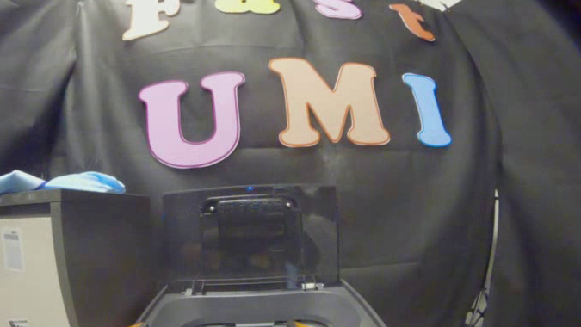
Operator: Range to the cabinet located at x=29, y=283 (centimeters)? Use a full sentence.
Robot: Measured from the camera, the cabinet located at x=29, y=283 is 20.5 cm away.
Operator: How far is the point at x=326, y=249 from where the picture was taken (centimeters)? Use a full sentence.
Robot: The camera is separated from the point at x=326, y=249 by 61.0 cm.
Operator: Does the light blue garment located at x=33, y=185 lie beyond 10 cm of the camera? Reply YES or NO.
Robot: YES
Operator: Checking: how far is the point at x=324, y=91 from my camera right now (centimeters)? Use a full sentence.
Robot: In camera coordinates, the point at x=324, y=91 has a depth of 90.6 cm.
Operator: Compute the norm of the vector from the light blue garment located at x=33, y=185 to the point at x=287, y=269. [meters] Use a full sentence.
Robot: The distance separating the light blue garment located at x=33, y=185 and the point at x=287, y=269 is roughly 0.531 m.
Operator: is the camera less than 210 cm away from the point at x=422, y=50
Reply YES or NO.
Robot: YES
